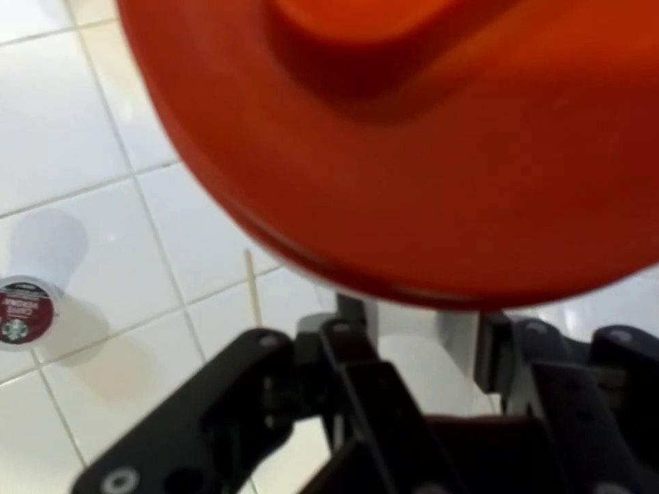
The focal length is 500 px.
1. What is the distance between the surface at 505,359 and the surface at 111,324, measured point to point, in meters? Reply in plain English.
The Euclidean distance from the surface at 505,359 to the surface at 111,324 measures 0.335 m.
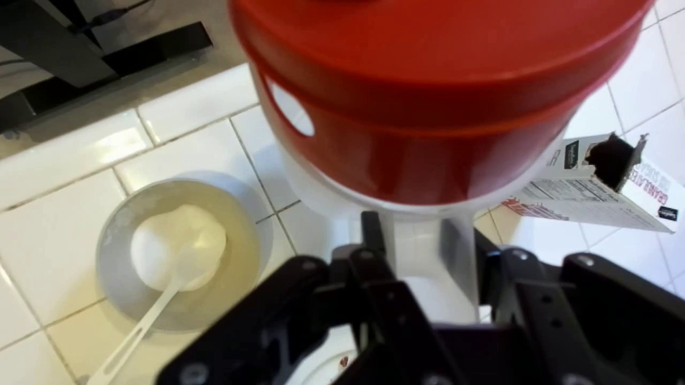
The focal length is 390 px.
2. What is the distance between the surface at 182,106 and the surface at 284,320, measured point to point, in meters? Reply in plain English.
The Euclidean distance from the surface at 182,106 to the surface at 284,320 measures 0.320 m.
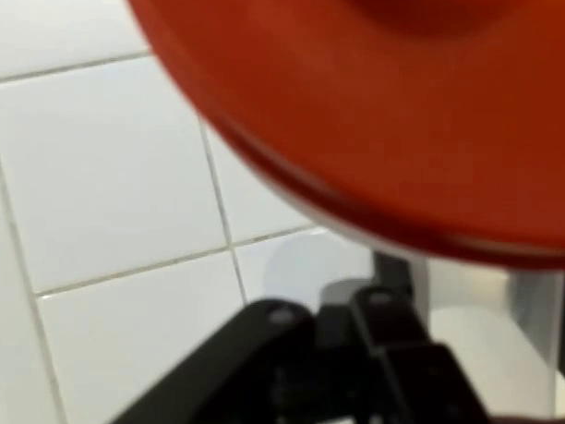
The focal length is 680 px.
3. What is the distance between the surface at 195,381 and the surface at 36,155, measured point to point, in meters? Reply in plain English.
The Euclidean distance from the surface at 195,381 to the surface at 36,155 measures 0.285 m.
